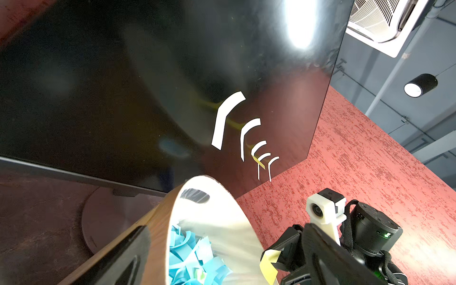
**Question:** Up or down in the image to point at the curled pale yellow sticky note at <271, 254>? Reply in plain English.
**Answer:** Move the hand down.

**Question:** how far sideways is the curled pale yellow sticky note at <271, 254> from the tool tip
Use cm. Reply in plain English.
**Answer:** Maybe 6.9cm right.

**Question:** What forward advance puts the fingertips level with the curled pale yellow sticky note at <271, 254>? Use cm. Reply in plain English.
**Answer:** Something like 8.3cm.

